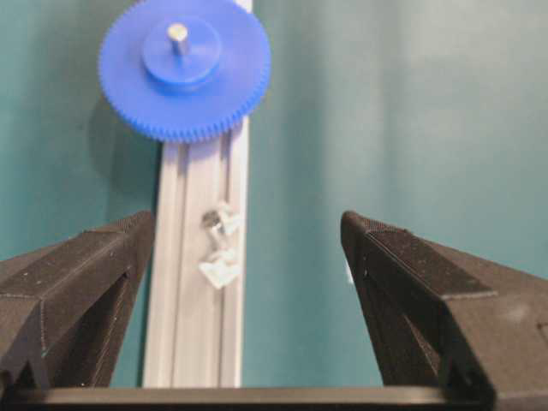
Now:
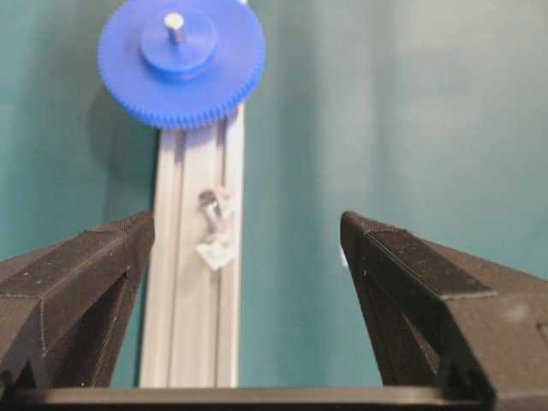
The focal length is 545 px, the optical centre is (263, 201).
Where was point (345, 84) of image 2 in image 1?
[352, 94]
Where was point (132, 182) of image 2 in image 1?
[133, 195]
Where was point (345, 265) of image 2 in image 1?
[351, 282]
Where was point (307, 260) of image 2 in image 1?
[312, 278]
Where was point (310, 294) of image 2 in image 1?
[315, 312]
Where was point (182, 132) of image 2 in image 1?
[185, 146]
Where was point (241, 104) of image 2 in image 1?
[246, 117]
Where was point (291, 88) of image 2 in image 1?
[297, 98]
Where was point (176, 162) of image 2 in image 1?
[179, 176]
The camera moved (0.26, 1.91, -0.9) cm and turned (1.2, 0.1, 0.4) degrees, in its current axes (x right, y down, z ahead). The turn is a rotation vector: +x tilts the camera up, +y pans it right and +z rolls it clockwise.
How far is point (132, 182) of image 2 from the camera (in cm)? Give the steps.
Same point in image 1: (133, 195)
Lens distortion: small
Corrected for the turn = (133, 195) rotated by (-1.2, -0.1, -0.4) degrees = (132, 207)
Disparity in y = 207 − 182 = 25 px
Pixels from centre = 207 − 201 = 6 px
Depth = (focal length × move down − pixels from centre × move ahead) / disparity = (545 × 1.91 − 6 × (-0.9)) / 25 = (1040.95 − (-5.4)) / 25 = 1046.35 / 25 = 41.9 cm
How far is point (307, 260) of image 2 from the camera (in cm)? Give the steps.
Same point in image 1: (312, 278)
Lens distortion: small
Corrected for the turn = (312, 278) rotated by (-1.2, -0.1, -0.4) degrees = (312, 289)
Disparity in y = 289 − 260 = 29 px
Pixels from centre = 289 − 201 = 88 px
Depth = (focal length × move down − pixels from centre × move ahead) / disparity = (545 × 1.91 − 88 × (-0.9)) / 29 = (1040.95 − (-79.2)) / 29 = 1120.15 / 29 = 38.6 cm
